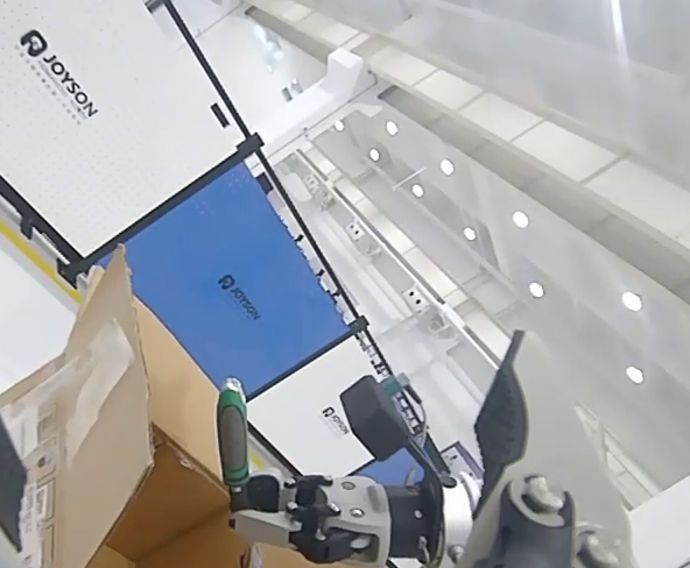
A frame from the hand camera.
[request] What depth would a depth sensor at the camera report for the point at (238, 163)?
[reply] 2.70 m
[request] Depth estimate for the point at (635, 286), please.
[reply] 6.92 m
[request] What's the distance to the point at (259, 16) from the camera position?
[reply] 8.37 m
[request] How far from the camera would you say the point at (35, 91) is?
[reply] 2.15 m
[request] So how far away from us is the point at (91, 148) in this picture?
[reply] 2.38 m
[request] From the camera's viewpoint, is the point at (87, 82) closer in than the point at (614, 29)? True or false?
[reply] true
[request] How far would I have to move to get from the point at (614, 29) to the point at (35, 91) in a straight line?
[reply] 5.83 m
